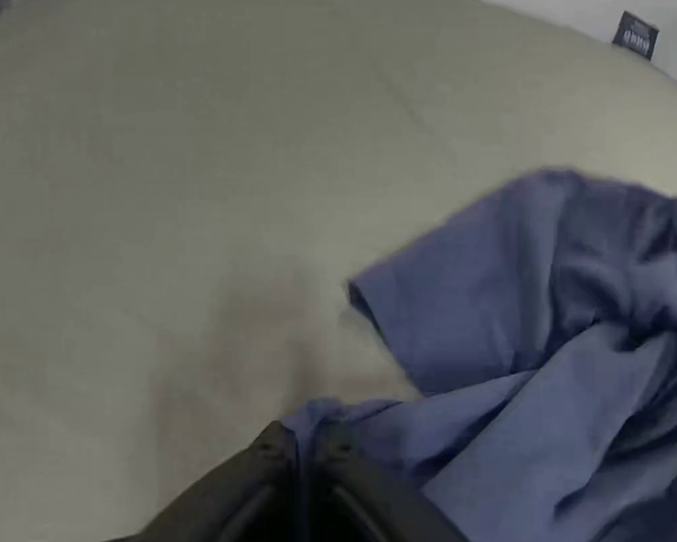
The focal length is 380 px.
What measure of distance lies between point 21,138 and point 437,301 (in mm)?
366

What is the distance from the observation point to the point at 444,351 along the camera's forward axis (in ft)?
0.598

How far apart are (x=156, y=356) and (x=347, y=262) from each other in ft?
0.381

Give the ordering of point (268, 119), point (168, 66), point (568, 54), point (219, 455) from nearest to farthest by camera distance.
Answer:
point (219, 455) → point (268, 119) → point (168, 66) → point (568, 54)

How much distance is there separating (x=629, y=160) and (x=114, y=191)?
1.707 ft

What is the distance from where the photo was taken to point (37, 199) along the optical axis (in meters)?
0.214

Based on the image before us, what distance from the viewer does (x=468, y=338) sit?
7.22 inches

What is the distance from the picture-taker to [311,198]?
24.2 centimetres

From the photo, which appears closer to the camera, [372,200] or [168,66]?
[372,200]

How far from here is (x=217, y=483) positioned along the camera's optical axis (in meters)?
0.074

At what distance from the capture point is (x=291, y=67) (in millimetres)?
346

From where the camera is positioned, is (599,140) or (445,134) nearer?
(445,134)

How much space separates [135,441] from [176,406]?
2.7cm

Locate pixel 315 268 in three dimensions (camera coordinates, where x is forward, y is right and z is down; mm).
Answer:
(213, -13, -1)

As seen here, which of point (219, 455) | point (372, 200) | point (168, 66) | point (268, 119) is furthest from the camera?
point (168, 66)

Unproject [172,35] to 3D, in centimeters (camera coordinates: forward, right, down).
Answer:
(38.3, -20.0, -29.3)

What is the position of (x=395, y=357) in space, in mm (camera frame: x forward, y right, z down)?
(186, 29, 43)

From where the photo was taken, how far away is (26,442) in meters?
0.133

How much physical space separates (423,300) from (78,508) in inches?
7.83

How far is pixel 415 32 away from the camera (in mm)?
467

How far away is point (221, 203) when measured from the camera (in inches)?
9.05

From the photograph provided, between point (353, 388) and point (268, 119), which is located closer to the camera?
point (353, 388)

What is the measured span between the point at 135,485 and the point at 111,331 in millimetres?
80
